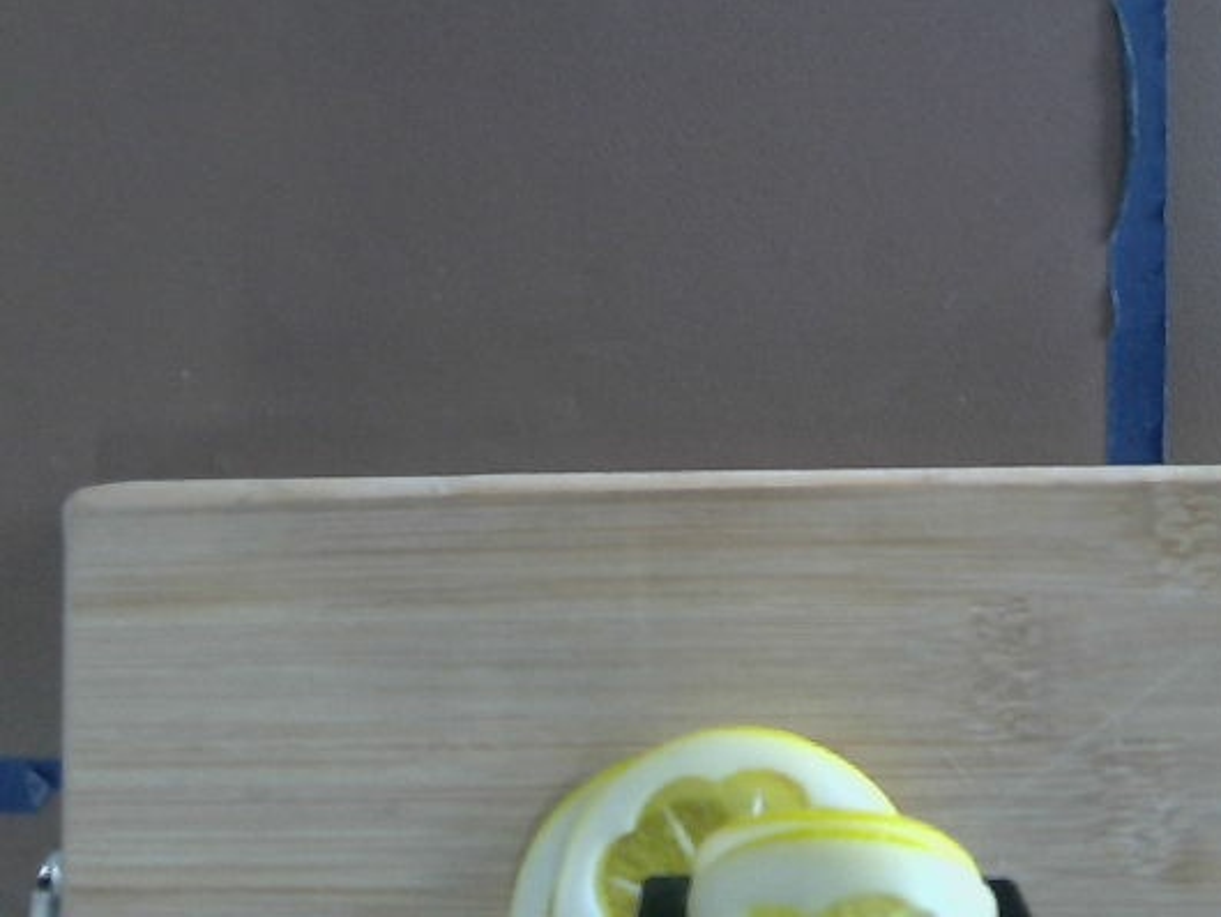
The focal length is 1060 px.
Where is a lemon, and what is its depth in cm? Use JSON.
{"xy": [641, 825], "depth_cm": 15.9}
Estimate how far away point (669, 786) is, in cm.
16.0
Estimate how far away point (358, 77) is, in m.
0.20
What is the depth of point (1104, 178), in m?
0.19
